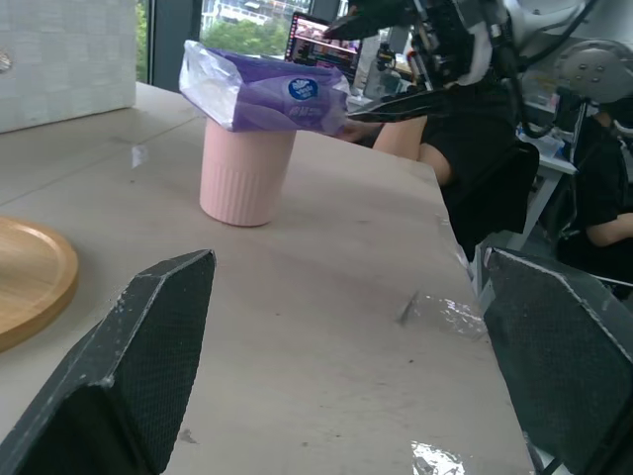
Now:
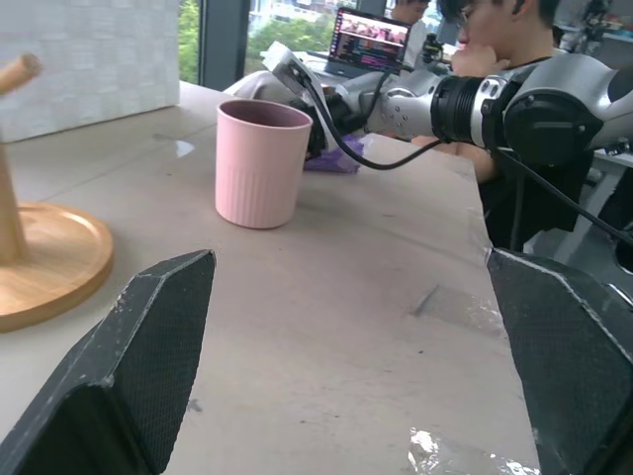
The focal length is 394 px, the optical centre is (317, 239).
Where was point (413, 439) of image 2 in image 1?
[416, 453]
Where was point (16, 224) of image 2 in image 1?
out of view
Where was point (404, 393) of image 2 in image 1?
[400, 405]
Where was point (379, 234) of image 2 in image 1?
[355, 241]
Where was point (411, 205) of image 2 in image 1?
[383, 211]
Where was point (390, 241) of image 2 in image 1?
[367, 249]
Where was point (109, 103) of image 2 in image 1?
[58, 103]
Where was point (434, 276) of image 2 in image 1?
[413, 283]
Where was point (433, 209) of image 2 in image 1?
[404, 215]
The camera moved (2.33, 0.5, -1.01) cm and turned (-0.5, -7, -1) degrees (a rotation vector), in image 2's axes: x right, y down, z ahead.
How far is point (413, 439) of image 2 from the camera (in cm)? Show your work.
Match in image 1: (416, 453)
Lens distortion: small
Corrected for the turn = (416, 453) rotated by (0.5, 7, 1) degrees = (465, 459)
Shift in x = 465 - 413 = 52 px
Pixels from centre = 465 - 317 = 148 px
Depth = (focal length * move right - pixels from centre * move ahead) / shift = (394 * 2.33 - 148 * (-1.01)) / 52 = (918.02 - (-149.48)) / 52 = 1067.5 / 52 = 20.5 cm
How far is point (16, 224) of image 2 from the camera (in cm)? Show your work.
Match in image 1: out of view, so can't triangulate
Estimated depth: about 25.1 cm
